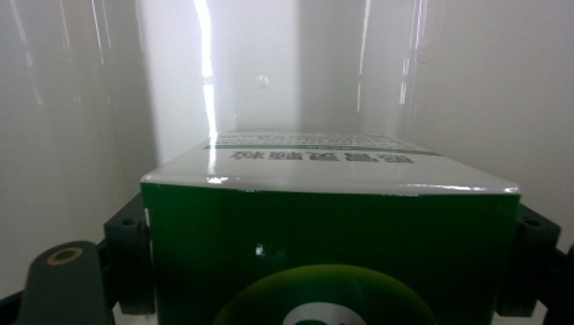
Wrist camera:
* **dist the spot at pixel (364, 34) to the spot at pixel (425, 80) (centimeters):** 3.9
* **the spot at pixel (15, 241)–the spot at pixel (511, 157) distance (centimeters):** 28.3
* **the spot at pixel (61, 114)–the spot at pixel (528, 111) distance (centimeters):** 24.2
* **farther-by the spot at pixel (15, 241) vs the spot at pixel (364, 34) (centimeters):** 2.6
